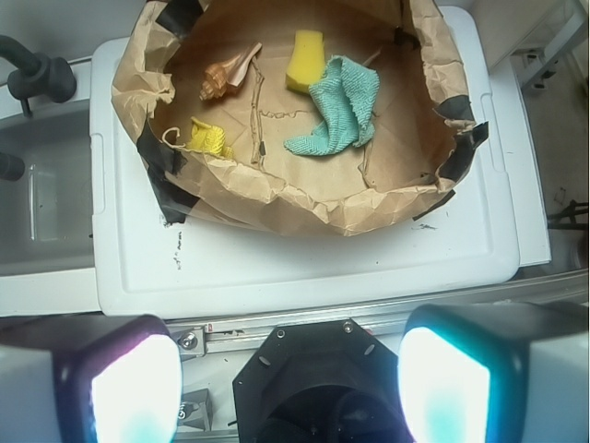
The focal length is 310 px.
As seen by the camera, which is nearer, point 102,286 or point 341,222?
point 341,222

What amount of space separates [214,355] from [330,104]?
10.16 inches

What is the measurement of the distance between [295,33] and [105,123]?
8.44 inches

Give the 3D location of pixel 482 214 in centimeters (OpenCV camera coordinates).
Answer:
(20.1, -1.1, 29.3)

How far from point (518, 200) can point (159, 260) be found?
14.29 inches

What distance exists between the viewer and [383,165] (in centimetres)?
29.3

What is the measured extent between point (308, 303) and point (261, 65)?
241mm

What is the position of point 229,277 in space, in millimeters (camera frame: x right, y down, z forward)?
(-49, 49, 289)

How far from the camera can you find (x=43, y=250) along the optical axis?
29.8cm

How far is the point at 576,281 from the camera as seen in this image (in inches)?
11.25

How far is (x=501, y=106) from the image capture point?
301 millimetres

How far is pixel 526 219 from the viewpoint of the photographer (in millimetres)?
292

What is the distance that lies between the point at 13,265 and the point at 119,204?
5.37 inches

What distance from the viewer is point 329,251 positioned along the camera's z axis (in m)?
0.290

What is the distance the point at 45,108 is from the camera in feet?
1.017

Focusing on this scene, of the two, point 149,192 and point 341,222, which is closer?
point 341,222

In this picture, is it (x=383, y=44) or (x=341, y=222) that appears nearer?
(x=341, y=222)

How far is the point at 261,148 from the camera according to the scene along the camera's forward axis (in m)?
0.298

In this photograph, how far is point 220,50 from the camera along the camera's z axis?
0.990 ft

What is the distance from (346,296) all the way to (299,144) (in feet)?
0.499

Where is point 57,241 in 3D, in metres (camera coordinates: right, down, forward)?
(-0.228, 0.016, 0.298)
